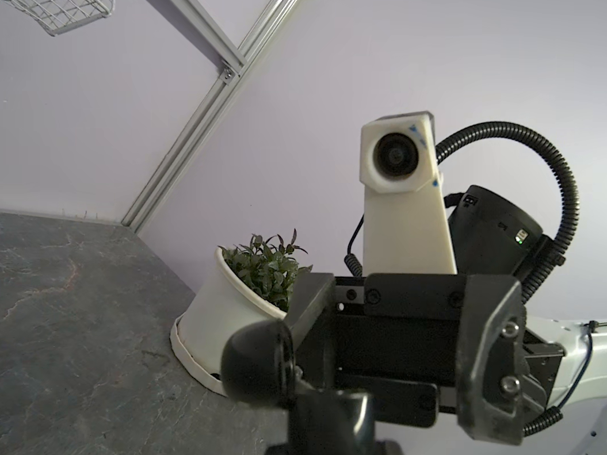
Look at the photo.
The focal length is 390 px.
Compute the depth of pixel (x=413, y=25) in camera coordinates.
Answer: Approximately 76.3 centimeters.
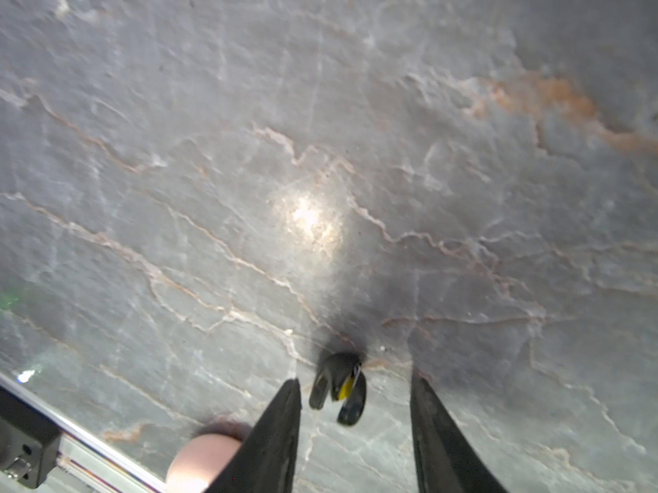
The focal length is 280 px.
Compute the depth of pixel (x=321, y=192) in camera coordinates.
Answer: Approximately 8.0 centimeters.
